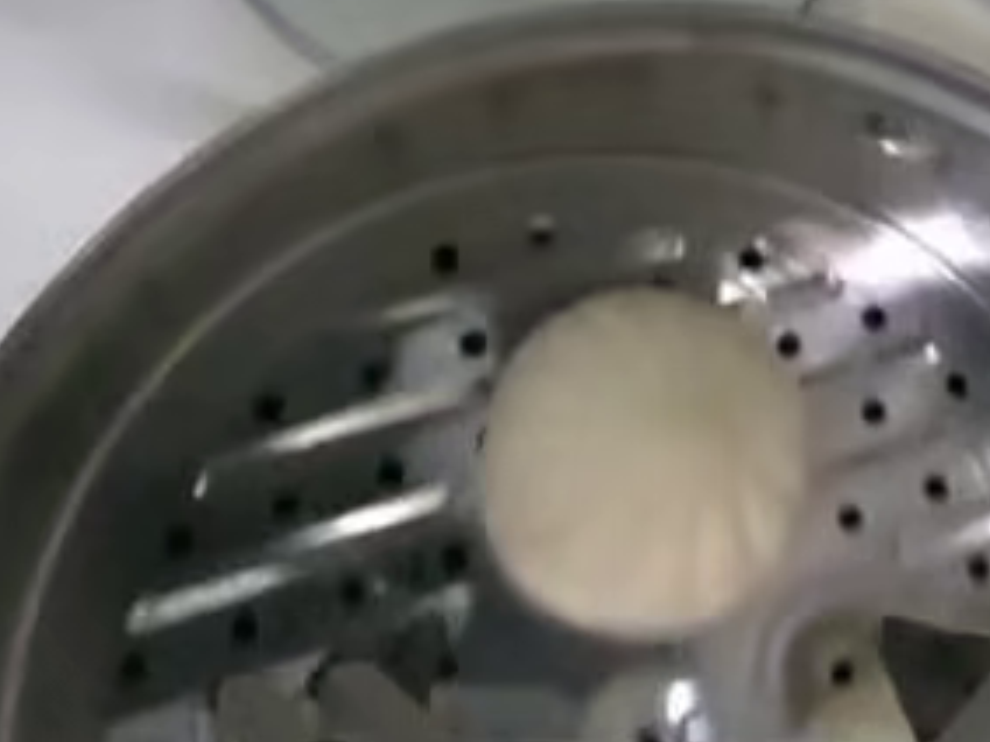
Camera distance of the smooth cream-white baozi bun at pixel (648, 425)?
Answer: 0.242 m.
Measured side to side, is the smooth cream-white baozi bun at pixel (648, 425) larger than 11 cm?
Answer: No.
